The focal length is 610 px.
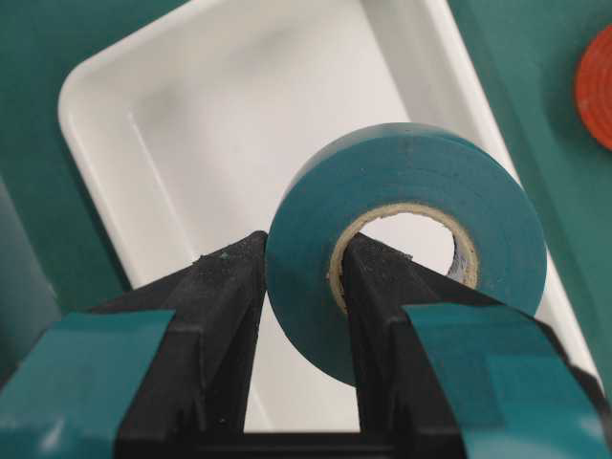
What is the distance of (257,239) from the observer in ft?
0.502

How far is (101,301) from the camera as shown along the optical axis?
0.417m

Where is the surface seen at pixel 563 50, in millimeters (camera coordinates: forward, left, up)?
(317, -139, 92)

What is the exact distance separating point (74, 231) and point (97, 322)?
34.2 cm

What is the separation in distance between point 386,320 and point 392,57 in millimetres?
268

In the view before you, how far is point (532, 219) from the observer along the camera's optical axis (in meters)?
0.133

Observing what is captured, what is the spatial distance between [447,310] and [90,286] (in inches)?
14.11

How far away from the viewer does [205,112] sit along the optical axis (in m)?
0.372

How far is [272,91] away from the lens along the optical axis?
1.180 feet

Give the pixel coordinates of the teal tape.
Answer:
(406, 249)

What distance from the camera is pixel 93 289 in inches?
16.42

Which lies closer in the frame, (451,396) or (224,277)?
(451,396)

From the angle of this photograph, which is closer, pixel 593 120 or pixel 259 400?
pixel 593 120

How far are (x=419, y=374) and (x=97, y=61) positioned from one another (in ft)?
1.029

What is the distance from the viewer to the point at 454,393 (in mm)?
78

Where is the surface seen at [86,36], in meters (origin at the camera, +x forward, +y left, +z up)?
(0.385, 0.134, 0.120)

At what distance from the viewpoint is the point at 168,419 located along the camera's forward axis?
0.244 ft

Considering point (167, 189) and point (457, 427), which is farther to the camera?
point (167, 189)
